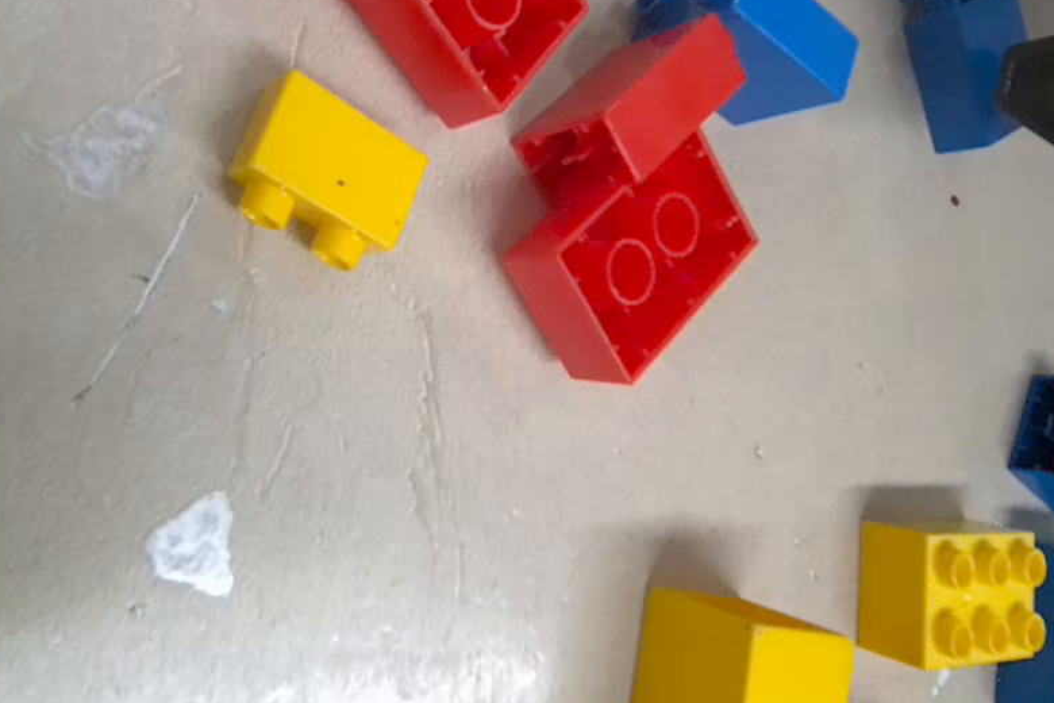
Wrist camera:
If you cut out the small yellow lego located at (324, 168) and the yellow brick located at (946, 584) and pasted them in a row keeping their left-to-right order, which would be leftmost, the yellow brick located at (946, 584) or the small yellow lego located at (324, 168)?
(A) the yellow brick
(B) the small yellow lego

B

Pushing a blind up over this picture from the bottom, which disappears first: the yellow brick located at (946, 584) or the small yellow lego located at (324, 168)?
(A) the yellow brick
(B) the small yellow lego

A

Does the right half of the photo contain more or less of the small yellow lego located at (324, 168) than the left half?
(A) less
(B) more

A

